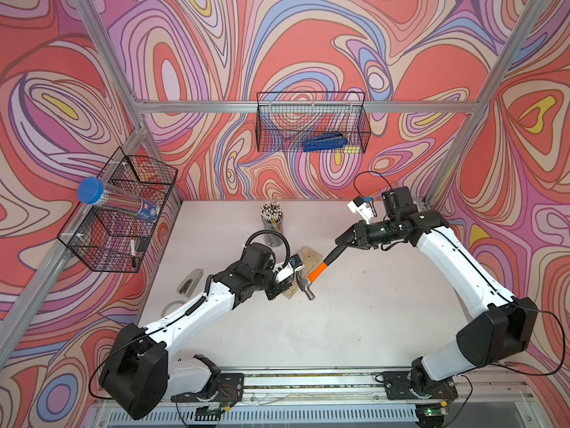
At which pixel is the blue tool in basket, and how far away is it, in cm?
(322, 141), 83.7 cm
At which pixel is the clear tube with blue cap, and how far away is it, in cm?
(92, 190), 63.1 cm
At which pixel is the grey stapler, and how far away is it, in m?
(187, 285), 0.926 m
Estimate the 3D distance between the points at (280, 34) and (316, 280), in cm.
73.9
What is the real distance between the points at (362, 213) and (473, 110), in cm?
61.6
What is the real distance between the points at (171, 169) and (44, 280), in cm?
44.7
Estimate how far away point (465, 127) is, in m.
0.981
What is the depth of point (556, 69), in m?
0.659
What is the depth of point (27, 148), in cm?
55.3
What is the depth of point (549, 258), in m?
0.678
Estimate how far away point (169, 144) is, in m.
1.032
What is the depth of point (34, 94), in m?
0.563
